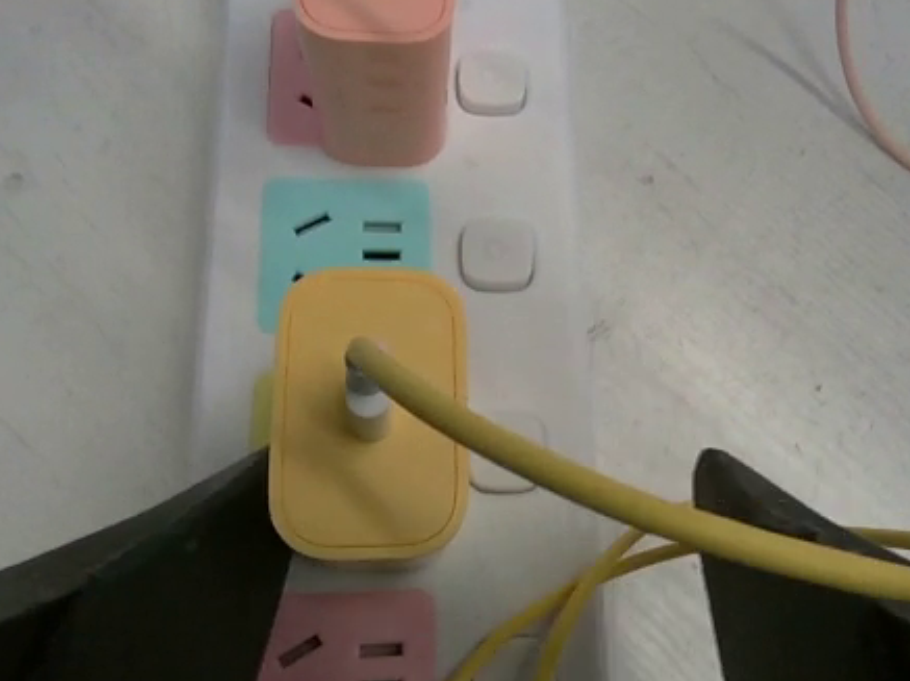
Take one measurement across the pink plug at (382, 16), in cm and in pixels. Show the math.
Physical size ≈ 2.5 cm
Edges: (296, 16), (450, 16)
Apparent size = 450 - 296 = 154 px
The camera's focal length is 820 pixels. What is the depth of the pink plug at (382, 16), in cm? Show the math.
Depth = focal length × physical size / apparent size = 820 × 2.5 / 154 = 13.3 cm
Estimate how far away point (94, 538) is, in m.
0.10
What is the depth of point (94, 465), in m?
0.18
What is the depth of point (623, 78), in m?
0.22
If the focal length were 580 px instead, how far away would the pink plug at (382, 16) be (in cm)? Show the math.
Depth = focal length × physical size / apparent size = 580 × 2.5 / 154 = 9.4 cm
